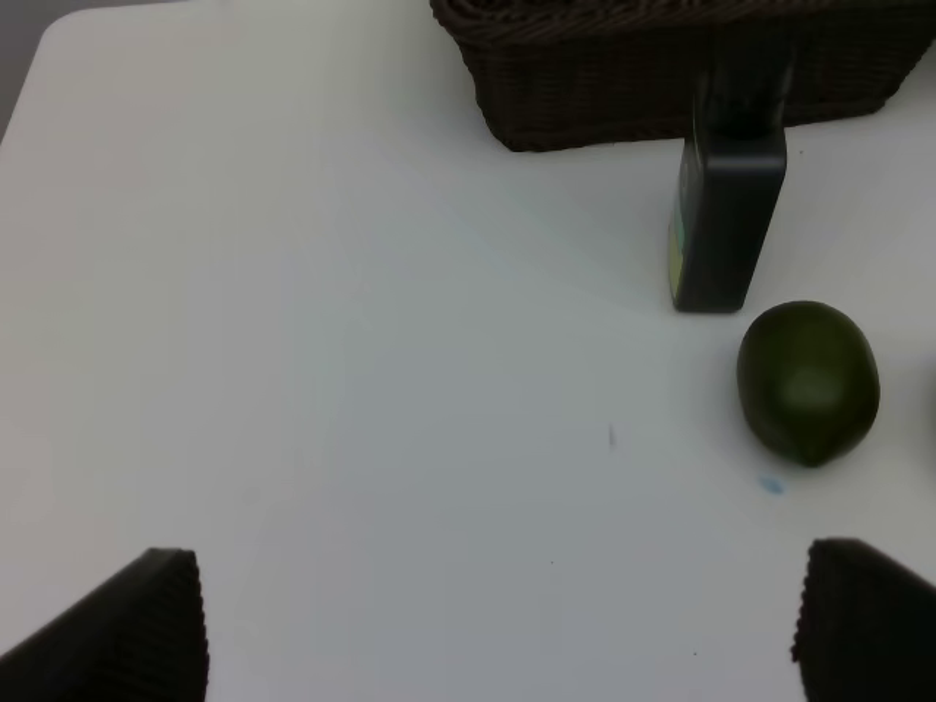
If you read the photo like a line of English text, does the green fruit @ (808, 380) come after or before the middle? Answer: after
If the image were mirrored left to right before planning, on which side, left or right, would the bottle @ (727, 220) appear? Answer: left
From the camera's view, is it false that the green fruit @ (808, 380) is to the right of the gripper? Answer: no
Trimming the image from the top edge downward, which of the green fruit @ (808, 380) or the bottle @ (727, 220) stays visible longer? Answer: the green fruit
